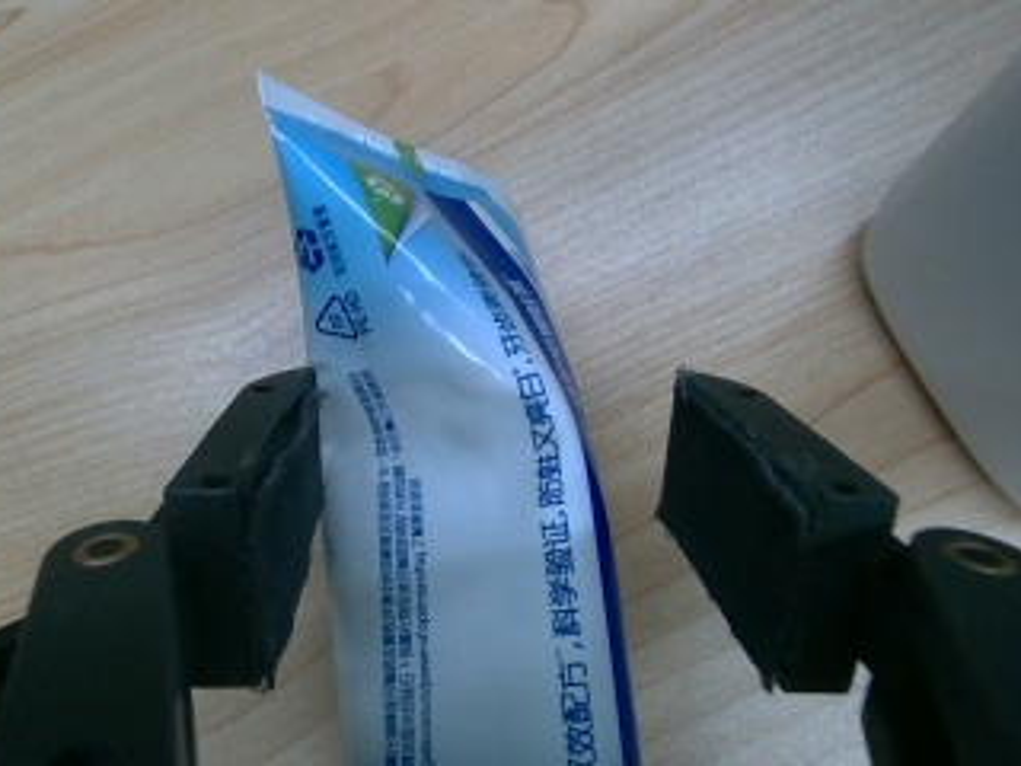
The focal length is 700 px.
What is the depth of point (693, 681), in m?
0.12
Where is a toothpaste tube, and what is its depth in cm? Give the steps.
Location: (467, 534)
Edge pixels: (324, 435), (574, 403)
Apparent size = sqrt((574 - 324)**2 + (435 - 403)**2) = 252 px
Actual size ~ 3.4 cm
Distance = focal length * actual size / apparent size = 700 * 3.4 / 252 = 9.4 cm
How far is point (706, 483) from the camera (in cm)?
8.8
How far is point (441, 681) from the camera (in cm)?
9.2
